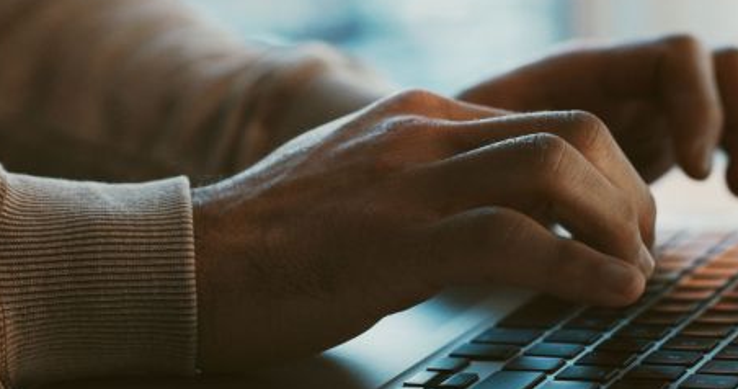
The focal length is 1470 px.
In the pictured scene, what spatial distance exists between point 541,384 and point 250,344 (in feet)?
0.35

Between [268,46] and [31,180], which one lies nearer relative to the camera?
[31,180]

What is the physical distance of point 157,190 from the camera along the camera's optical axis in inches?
21.9

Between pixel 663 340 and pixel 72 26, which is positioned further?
pixel 72 26

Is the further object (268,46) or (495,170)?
(268,46)

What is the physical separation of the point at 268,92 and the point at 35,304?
36 cm

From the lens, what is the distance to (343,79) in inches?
33.7

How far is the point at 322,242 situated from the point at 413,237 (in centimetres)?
3

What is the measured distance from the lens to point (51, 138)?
0.95m

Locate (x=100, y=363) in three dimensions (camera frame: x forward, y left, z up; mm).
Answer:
(537, 97, -61)

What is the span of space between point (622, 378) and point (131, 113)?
50 centimetres

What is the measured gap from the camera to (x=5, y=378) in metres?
0.53

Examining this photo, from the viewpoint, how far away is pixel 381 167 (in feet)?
1.77

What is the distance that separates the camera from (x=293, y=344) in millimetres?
528

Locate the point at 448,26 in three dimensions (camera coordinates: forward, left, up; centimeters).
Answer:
(480, -26, 55)

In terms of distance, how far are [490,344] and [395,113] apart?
99 millimetres

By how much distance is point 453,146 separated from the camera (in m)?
0.56

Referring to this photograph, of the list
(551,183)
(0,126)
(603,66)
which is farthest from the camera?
(0,126)

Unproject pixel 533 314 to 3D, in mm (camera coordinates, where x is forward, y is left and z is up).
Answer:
(616, -69, -50)

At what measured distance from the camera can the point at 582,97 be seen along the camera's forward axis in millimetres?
832

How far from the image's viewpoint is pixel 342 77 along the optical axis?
2.82 feet

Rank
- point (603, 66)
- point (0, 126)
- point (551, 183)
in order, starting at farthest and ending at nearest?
point (0, 126) > point (603, 66) > point (551, 183)

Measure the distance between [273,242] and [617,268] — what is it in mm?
123
